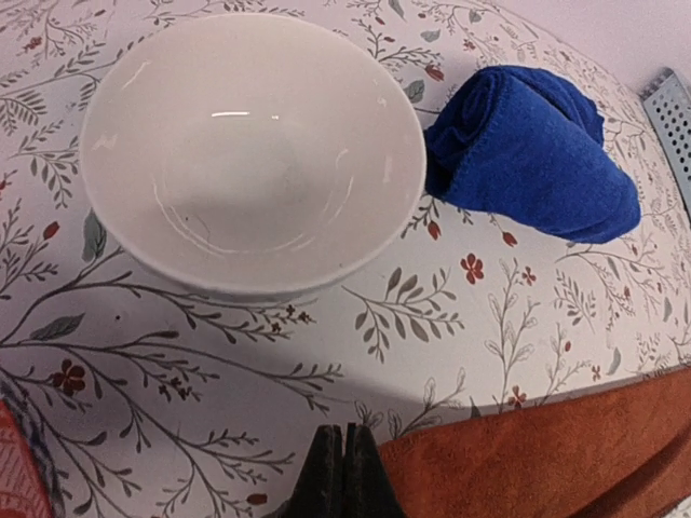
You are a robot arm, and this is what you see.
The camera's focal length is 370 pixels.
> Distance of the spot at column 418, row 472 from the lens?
approx. 15.3 cm
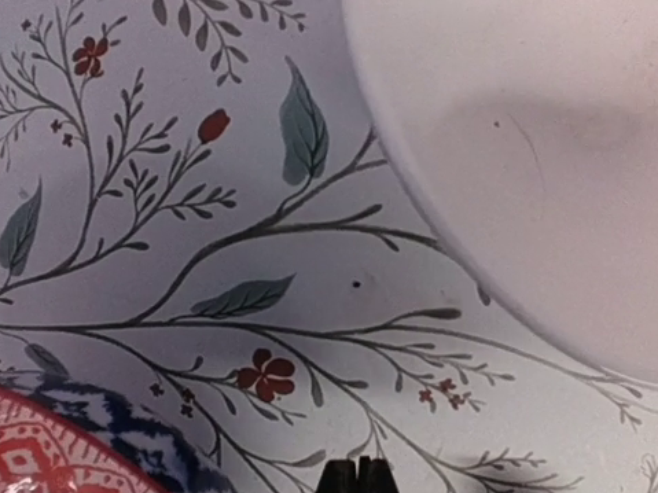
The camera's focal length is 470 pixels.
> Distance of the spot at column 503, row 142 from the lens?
approx. 10.0 cm
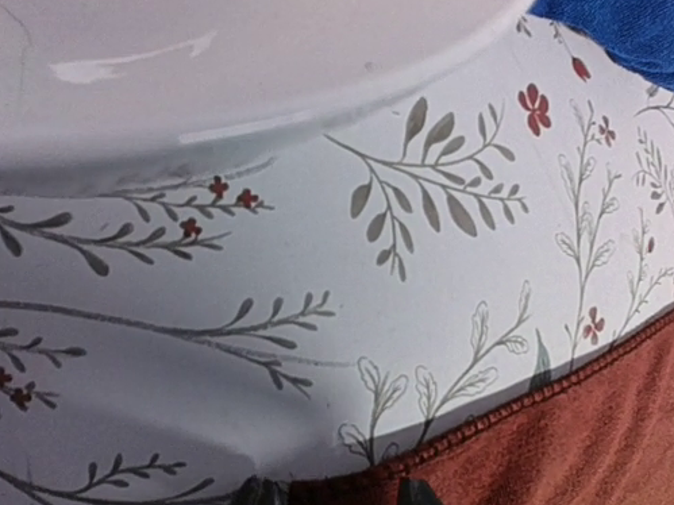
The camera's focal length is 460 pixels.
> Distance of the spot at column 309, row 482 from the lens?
approx. 9.9 cm
